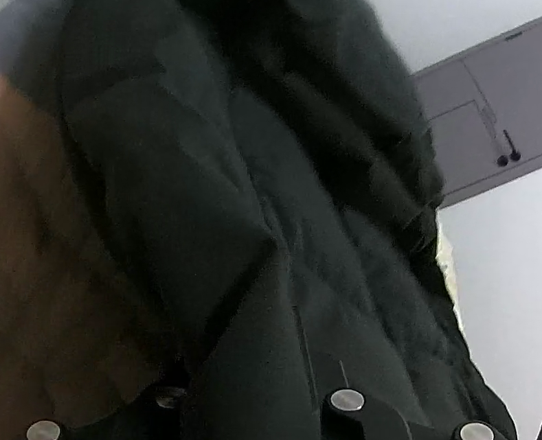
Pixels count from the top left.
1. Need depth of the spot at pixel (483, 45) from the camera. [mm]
1986
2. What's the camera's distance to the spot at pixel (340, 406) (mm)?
84
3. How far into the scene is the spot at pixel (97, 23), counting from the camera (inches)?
6.6
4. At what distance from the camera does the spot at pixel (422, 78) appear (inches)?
85.1
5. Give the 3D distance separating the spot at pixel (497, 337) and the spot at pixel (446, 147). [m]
0.926
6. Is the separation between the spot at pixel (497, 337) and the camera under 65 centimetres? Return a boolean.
False
